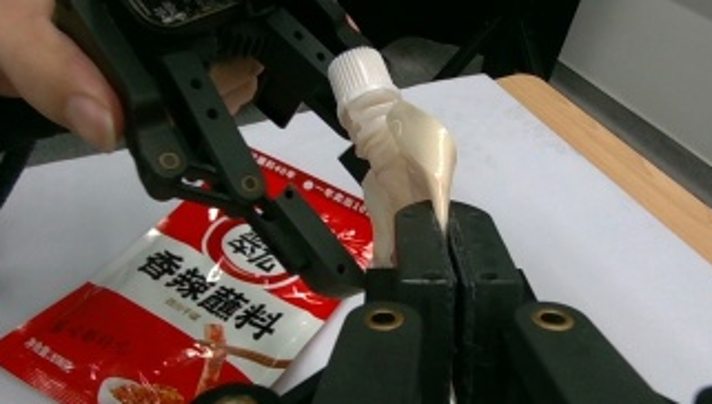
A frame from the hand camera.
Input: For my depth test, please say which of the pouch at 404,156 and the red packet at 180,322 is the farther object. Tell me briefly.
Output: The red packet is more distant.
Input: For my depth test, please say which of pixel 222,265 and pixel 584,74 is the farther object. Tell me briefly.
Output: Pixel 584,74 is more distant.
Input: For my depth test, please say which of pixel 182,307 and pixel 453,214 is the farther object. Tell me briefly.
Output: Pixel 182,307 is more distant.
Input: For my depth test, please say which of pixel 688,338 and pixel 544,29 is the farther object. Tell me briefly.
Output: Pixel 544,29 is more distant.
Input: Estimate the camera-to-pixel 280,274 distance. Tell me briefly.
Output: Estimated at 0.348 m.
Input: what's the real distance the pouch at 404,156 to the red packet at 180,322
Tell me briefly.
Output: Close to 0.237 m.
